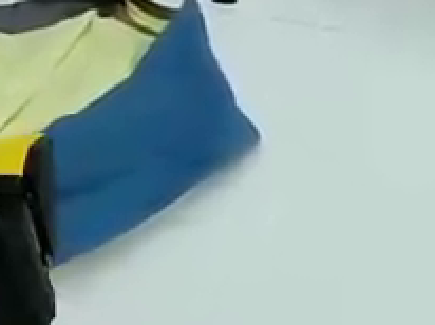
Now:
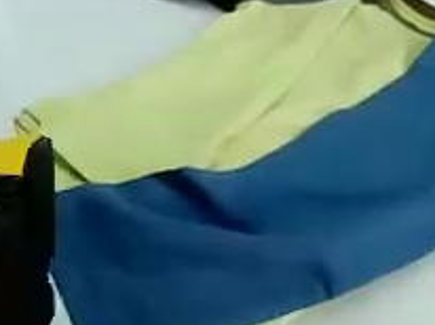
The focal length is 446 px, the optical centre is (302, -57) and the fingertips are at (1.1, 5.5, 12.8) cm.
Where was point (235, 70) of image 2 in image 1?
out of view
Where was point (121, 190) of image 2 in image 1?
out of view
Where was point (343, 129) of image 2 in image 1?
[69, 132]
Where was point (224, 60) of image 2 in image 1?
out of view
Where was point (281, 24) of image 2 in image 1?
[20, 50]
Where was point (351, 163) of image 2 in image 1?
[77, 159]
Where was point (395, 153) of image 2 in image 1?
[114, 144]
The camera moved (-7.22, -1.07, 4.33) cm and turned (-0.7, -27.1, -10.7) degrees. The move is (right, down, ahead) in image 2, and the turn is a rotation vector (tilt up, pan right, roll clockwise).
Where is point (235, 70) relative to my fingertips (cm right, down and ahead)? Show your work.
Match in image 1: out of view, so can't triangulate
Estimated depth ~ 30.4 cm
Right of the camera ~ -4.7 cm
Down from the camera ~ 9.0 cm
From the fingertips = (right, down, depth) - fingertips = (-4.7, 9.0, 30.4) - (1.1, 5.5, 12.8) = (-5.8, 3.5, 17.6) cm
If I closed now, would that point be between the fingertips? no
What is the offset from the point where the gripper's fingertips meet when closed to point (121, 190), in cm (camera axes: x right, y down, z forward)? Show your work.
Match in image 1: out of view, so can't triangulate
Estimated depth ~ 16.4 cm
Right of the camera ~ -8.1 cm
Down from the camera ~ 11.0 cm
From the fingertips = (right, down, depth) - fingertips = (-8.1, 11.0, 16.4) - (1.1, 5.5, 12.8) = (-9.2, 5.5, 3.6) cm
If I closed now, would that point be between the fingertips? no
